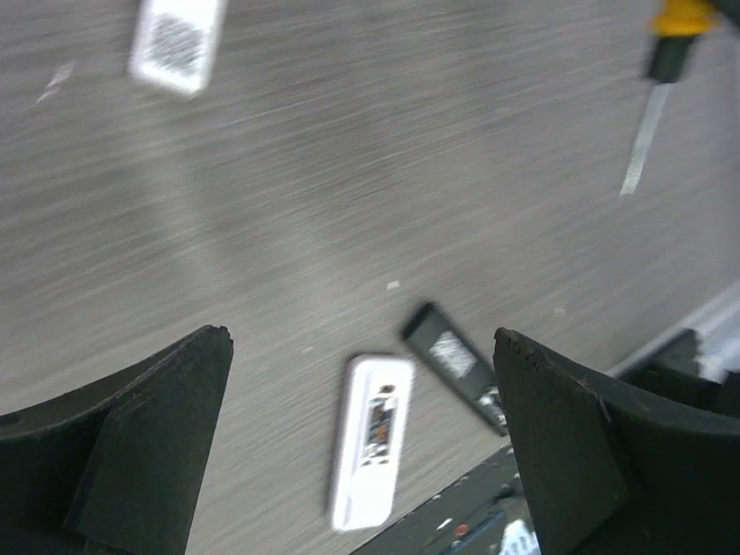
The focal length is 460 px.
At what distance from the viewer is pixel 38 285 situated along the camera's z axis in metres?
0.245

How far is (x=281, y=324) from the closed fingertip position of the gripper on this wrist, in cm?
17.1

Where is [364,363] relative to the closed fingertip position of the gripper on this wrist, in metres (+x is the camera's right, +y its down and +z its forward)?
(-0.001, 0.041, 0.176)

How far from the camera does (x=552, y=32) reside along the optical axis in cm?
38.8

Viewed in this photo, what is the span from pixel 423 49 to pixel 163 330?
26.7cm

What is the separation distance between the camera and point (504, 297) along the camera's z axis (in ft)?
1.304

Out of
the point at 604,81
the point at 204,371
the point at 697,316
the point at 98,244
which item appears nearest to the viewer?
the point at 204,371

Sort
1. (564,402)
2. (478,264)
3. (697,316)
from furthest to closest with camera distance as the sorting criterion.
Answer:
(697,316)
(478,264)
(564,402)

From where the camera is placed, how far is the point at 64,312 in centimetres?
25.2

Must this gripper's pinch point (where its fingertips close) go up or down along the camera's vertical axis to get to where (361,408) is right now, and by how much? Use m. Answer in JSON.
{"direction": "down", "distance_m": 0.074}

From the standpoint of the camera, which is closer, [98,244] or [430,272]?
[98,244]

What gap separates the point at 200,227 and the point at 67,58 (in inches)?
4.33

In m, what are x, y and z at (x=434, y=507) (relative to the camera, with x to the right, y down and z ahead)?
(0.054, 0.195, 0.389)

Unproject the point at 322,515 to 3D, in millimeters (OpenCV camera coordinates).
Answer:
(-37, 178, 341)

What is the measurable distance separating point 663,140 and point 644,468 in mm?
514

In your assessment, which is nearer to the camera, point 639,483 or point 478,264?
point 639,483

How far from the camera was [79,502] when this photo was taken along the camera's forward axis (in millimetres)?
70

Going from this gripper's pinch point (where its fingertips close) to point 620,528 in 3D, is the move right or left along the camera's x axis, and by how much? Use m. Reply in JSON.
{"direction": "right", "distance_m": 0.046}

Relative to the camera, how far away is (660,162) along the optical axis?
0.475 meters

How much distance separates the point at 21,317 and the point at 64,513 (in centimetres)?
22.7

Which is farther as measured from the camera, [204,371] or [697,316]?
[697,316]

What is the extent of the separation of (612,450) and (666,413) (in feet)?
0.036

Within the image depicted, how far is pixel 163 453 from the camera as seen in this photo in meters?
0.099

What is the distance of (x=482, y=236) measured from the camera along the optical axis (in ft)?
1.243

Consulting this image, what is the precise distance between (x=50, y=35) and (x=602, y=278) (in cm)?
47.4

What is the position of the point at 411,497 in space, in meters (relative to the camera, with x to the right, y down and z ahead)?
(0.033, 0.181, 0.376)

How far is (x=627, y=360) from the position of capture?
0.488m
